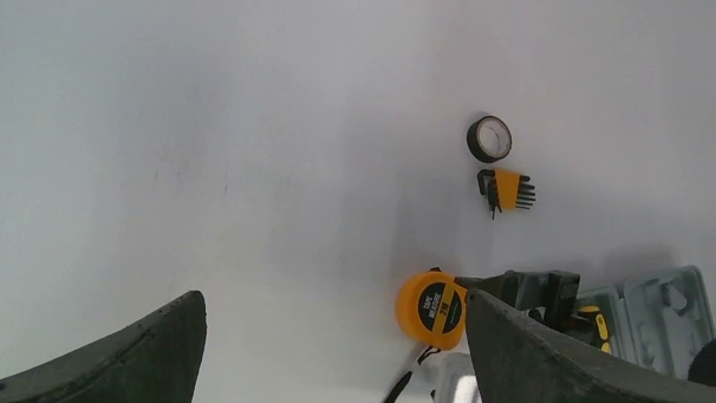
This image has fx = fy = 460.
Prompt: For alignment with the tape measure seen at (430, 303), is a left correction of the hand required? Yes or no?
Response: no

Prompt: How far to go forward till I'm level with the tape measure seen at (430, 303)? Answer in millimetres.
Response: 116 millimetres from the fingertips.

